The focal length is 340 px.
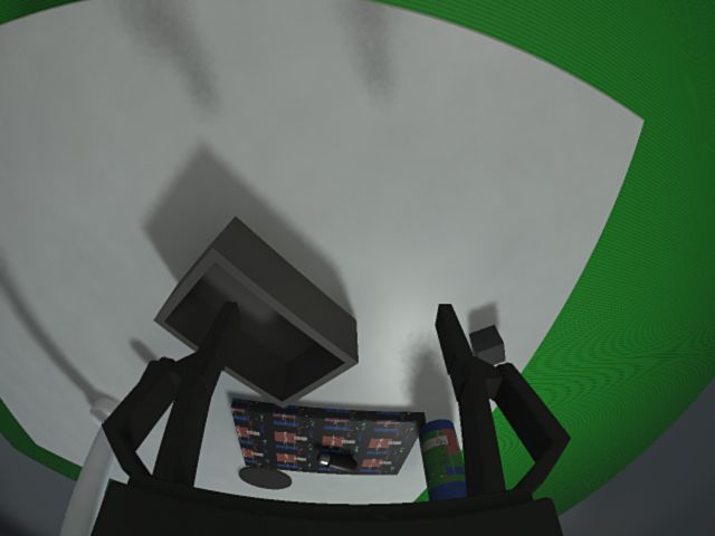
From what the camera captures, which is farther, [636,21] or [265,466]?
[636,21]

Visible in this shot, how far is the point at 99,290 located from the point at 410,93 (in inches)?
13.04

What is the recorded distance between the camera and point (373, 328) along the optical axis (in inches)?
11.85

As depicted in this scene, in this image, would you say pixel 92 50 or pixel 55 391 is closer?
pixel 92 50

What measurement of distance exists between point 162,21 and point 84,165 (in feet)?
0.438

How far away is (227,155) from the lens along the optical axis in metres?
0.217

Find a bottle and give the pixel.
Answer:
(442, 460)

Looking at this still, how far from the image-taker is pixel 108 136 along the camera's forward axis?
199 millimetres

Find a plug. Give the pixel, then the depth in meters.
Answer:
(336,461), 0.375 meters

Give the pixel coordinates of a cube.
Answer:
[488,345]

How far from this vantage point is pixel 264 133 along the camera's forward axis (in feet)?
0.692

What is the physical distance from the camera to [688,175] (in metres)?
1.071

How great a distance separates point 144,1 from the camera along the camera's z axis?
0.151 meters

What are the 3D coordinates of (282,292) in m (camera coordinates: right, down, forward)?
(-0.052, 0.017, 0.230)

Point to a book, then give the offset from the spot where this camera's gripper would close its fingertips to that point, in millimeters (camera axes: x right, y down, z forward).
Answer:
(325,432), offset (-27, 170, 194)

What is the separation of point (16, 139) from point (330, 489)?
0.646m

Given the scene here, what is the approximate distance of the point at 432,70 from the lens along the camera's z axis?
192 millimetres

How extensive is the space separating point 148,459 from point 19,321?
0.329 metres

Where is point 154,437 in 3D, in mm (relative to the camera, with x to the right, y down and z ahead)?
(-312, 260, 412)

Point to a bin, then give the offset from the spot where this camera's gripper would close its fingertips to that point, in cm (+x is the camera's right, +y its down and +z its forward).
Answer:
(263, 332), offset (-7.5, 3.4, 12.4)

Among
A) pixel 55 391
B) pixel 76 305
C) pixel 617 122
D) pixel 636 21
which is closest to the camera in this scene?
pixel 617 122

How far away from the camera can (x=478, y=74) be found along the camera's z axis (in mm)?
193

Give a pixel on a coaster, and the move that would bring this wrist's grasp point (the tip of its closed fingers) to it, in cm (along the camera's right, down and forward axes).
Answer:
(265, 478), offset (-13.8, 31.6, 28.9)
